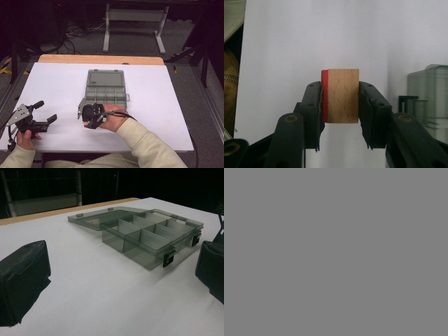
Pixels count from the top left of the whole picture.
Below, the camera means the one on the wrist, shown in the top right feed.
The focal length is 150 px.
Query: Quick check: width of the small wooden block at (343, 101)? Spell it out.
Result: twenty millimetres
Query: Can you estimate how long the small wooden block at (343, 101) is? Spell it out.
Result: twenty-nine millimetres
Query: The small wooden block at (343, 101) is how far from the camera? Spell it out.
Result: eighty-four millimetres
